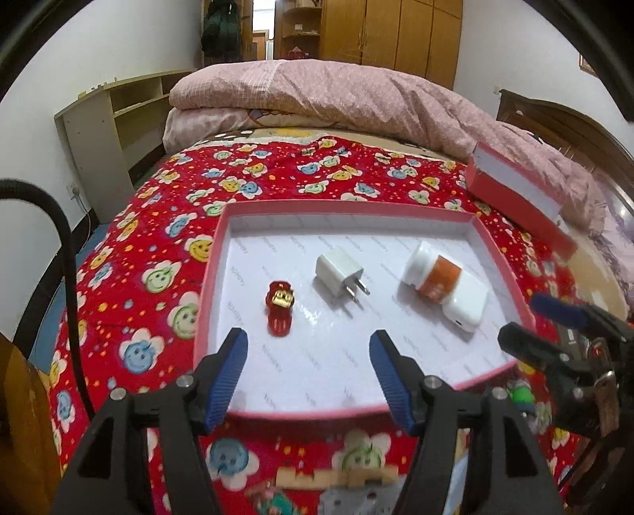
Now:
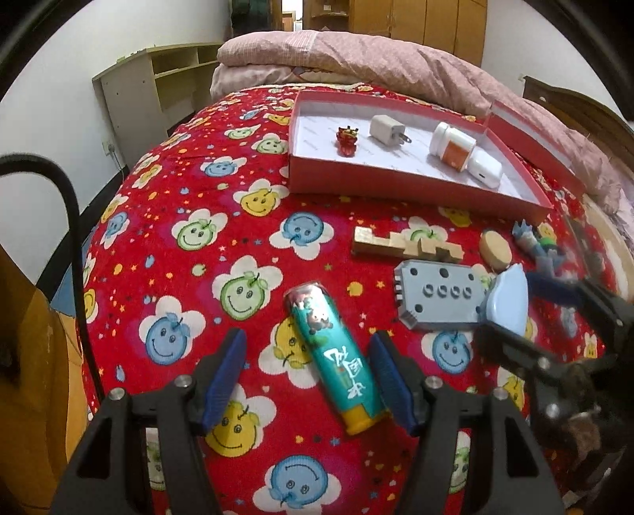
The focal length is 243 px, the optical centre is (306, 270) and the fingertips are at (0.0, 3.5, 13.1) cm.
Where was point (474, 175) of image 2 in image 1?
[450, 320]
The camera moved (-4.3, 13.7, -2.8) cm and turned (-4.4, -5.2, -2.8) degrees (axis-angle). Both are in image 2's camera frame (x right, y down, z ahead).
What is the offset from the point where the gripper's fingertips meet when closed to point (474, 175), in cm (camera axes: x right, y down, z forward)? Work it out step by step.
In image 1: (450, 320)
Lens distortion: too large to triangulate
Estimated depth ≈ 20.0 cm
Right of the camera ≈ 18.0 cm
Down from the camera ≈ -10.2 cm
From the fingertips = (right, down, depth) - fingertips = (18.0, -10.2, 20.0) - (0.0, 3.5, 13.1) = (18.0, -13.7, 6.9) cm
Is that point where the fingertips would close? no
